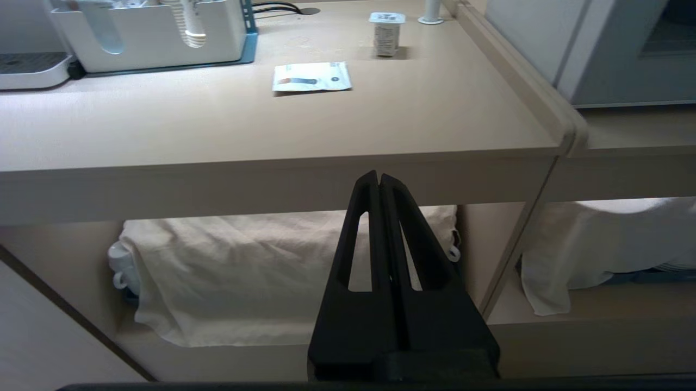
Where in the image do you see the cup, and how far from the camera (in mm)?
(387, 35), 626 mm

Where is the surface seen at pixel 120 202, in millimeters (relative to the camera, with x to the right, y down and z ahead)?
(-311, 4, 477)

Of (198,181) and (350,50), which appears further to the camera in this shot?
(350,50)

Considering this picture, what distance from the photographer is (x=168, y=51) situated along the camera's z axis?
24.47 inches

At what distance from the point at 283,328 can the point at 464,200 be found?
20.40 inches

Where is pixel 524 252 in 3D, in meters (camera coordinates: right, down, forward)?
(0.427, 0.127, 0.847)

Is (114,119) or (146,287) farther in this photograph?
(146,287)

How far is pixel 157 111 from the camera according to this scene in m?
0.532

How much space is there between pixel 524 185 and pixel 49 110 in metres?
0.726

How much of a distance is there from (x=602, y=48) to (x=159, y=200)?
59.8cm

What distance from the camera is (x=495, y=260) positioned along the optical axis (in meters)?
0.642

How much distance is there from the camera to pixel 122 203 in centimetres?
47.9

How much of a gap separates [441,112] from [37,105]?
2.077 feet

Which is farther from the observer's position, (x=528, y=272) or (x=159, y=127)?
(x=528, y=272)

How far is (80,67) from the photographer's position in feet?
2.065

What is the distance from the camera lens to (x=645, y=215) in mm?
706

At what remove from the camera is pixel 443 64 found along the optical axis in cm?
61.8

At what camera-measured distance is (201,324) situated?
800mm
